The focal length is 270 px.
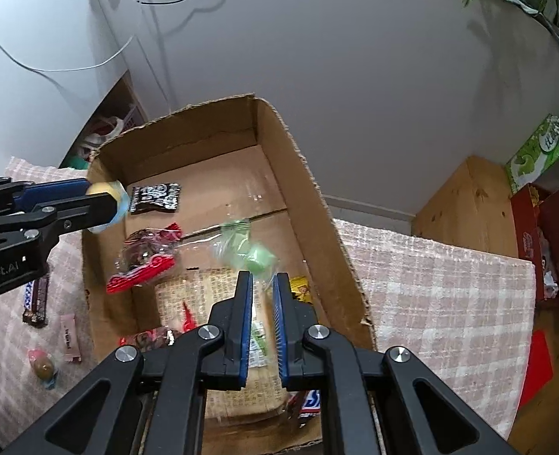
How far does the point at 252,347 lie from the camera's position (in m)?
0.157

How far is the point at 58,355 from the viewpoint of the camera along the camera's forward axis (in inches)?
6.89

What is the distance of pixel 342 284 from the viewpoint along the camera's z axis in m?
0.166

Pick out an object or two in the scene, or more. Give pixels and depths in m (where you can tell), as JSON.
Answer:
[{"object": "chocolate bar", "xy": [35, 299]}, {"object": "green wrapped snack", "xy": [254, 253], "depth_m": 0.209}]

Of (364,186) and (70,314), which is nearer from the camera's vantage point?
(70,314)

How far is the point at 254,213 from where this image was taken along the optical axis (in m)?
0.229

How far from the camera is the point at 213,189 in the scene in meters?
0.238

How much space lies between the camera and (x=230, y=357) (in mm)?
73

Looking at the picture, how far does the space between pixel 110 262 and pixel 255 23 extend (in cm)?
49.1

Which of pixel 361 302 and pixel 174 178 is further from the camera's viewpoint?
pixel 174 178

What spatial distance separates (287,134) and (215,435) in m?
0.229

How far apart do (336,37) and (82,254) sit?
0.524 meters

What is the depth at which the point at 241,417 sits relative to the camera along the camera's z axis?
14.0cm

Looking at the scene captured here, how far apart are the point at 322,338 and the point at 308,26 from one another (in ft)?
1.712

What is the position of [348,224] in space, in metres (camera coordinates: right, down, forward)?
(0.061, -0.002, 0.232)

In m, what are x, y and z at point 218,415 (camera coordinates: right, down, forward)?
(-0.037, 0.123, 0.138)

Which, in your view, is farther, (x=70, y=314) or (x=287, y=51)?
(x=287, y=51)

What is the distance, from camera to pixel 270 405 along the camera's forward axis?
14.3cm
